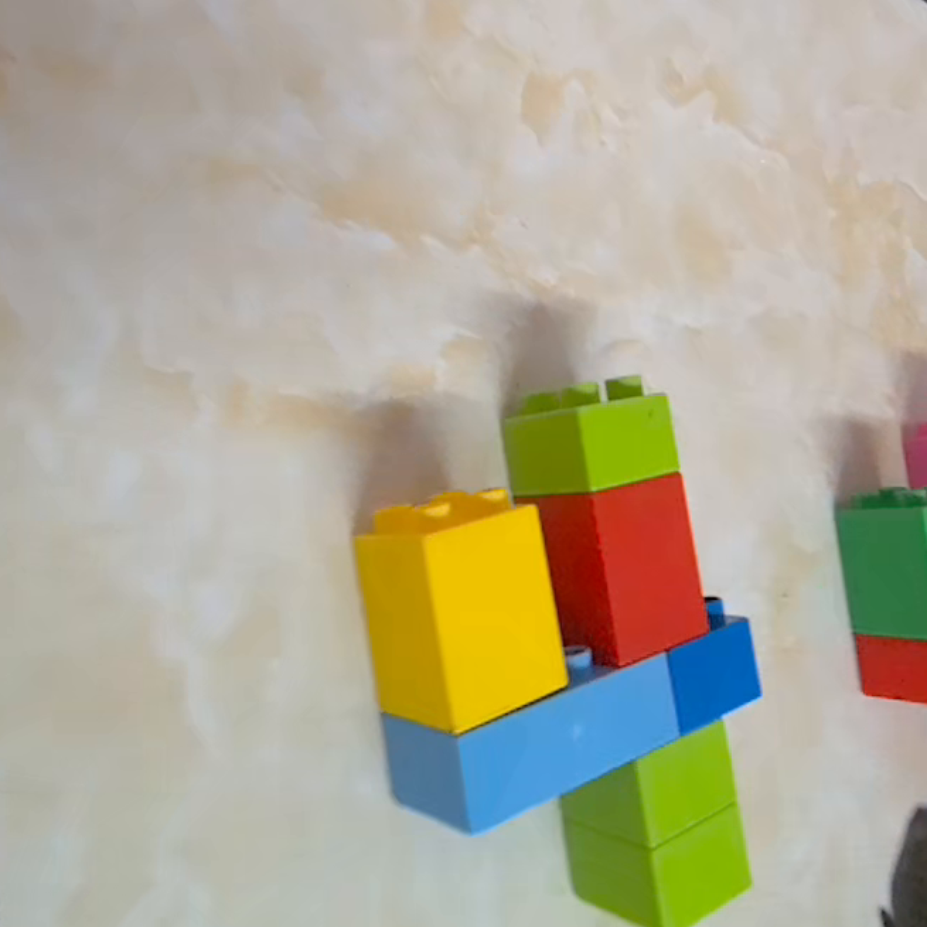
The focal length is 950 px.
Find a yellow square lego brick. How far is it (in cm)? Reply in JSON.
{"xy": [466, 641], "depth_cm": 20.1}
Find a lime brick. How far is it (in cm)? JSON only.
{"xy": [589, 435], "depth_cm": 22.9}
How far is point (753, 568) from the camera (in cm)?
29.9
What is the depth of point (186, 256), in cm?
21.1
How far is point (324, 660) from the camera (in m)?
0.216
